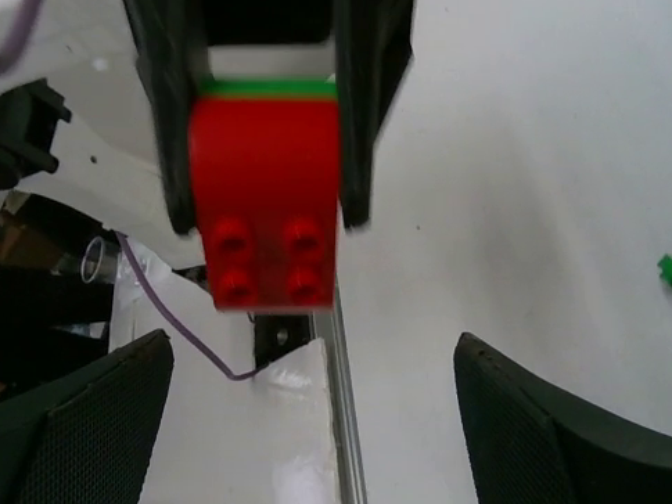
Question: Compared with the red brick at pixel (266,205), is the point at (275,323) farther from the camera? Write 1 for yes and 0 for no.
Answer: 1

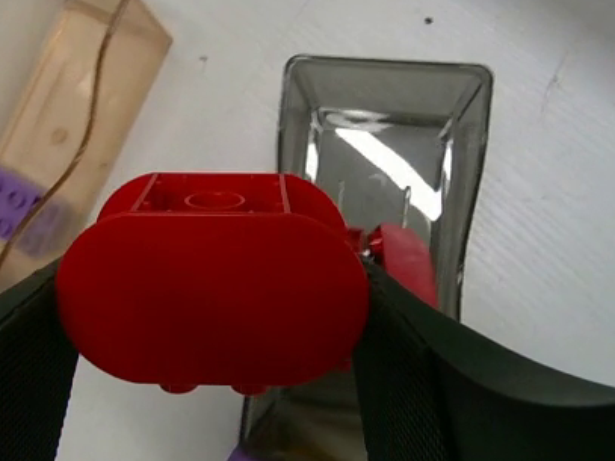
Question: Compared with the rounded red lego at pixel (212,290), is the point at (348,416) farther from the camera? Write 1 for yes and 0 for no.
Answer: 1

